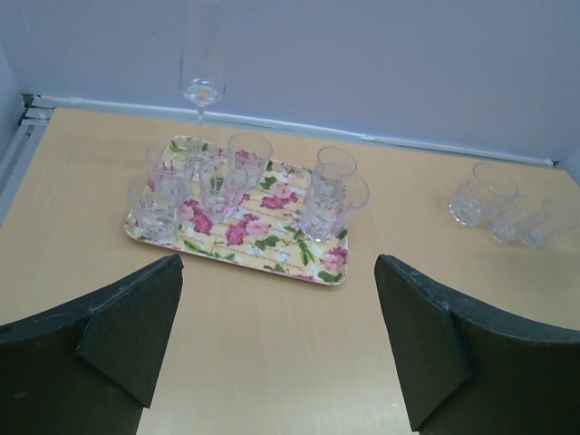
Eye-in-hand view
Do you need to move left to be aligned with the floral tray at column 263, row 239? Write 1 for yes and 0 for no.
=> 1
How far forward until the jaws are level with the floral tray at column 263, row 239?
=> ~0.212 m
